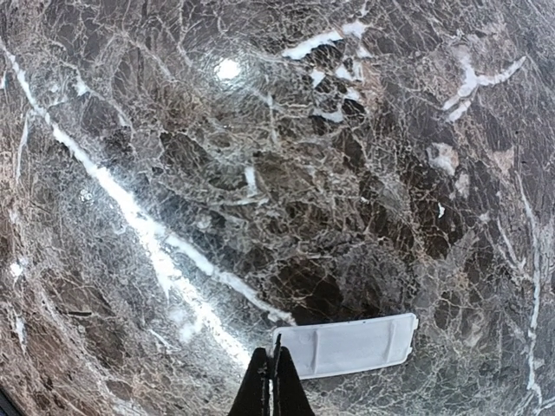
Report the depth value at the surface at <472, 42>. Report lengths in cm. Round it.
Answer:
~10 cm.
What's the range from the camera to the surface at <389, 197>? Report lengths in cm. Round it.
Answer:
~11 cm.
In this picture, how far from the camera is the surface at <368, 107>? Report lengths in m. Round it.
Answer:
~0.11 m.
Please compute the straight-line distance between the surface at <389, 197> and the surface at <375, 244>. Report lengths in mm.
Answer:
~20 mm.
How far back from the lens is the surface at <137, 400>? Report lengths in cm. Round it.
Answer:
~13 cm.
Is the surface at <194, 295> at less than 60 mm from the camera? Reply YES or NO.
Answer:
NO.
